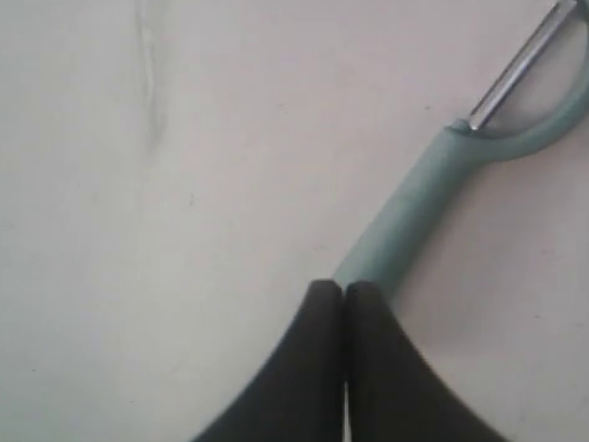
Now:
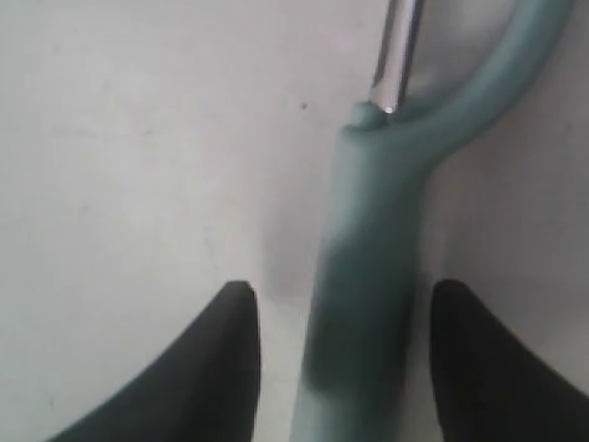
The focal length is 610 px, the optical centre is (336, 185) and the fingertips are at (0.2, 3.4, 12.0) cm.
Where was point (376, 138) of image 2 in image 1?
[462, 137]
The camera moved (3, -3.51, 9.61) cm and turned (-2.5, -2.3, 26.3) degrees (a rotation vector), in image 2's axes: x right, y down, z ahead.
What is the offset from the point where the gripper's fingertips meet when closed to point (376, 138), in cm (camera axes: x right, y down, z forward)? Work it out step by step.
In image 1: (462, 137)
Lens distortion: small
With the camera's turn undone = (462, 137) rotated by (2.5, 2.3, -26.3) degrees = (447, 53)
Disparity in y = 53 - 138 = -85 px
Pixels from centre = 53 - 185 = -132 px
Depth = (focal length · move down - pixels from centre · move ahead) / disparity = (610 · (-3.51) - (-132) · 9.61) / (-85) = (-2141.1 - (-1268.52)) / (-85) = -872.58 / (-85) = 10.3 cm
Right of the camera = (x - centre x) · depth / focal length = (376 - 336) · 10.3 / 610 = 0.7 cm
Down from the camera = (y - centre y) · depth / focal length = (138 - 185) · 10.3 / 610 = -0.8 cm
Offset = (right, down, depth) - fingertips = (0.7, -0.8, 10.3) - (0.2, 3.4, 12.0) = (0.5, -4.2, -1.7) cm
Would the fingertips close on that exact spot? no
